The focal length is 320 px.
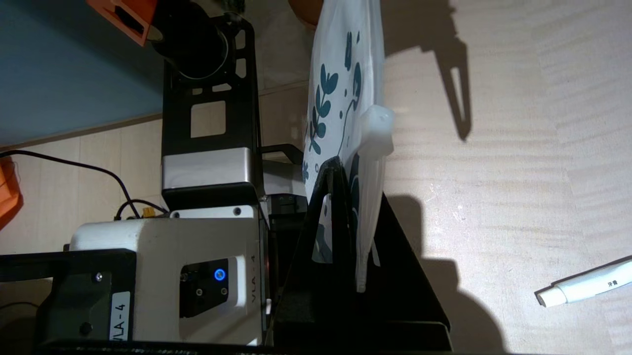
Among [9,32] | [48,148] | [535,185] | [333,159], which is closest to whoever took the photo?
[333,159]

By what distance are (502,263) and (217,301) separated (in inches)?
14.55

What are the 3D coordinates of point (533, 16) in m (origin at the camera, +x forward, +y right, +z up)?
(0.242, 0.163, 0.124)

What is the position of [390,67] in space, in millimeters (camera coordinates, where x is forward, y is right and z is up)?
(262, 58, 92)

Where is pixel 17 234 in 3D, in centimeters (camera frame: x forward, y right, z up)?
(133.3, -129.2, -23.9)

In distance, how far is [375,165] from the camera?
72 mm

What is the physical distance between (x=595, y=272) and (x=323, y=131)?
0.665 feet

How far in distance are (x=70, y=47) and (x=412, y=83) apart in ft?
3.040

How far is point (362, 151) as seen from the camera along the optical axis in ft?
0.244

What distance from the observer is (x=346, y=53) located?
0.360ft

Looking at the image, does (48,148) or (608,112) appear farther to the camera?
(48,148)

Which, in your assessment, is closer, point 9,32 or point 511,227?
point 511,227

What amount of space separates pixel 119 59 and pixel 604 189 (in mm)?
1066

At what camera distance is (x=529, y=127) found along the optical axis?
0.231m

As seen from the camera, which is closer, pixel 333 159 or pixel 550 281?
pixel 333 159

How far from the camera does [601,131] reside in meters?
0.220

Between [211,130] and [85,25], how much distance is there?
0.579 metres

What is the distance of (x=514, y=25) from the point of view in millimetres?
244

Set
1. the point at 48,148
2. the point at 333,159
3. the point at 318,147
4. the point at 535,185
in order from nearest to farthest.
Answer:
the point at 333,159, the point at 318,147, the point at 535,185, the point at 48,148

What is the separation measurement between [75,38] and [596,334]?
1068 millimetres

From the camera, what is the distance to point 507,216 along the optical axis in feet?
0.736

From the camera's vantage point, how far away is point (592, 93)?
225mm

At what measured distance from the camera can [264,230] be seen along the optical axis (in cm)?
48.0
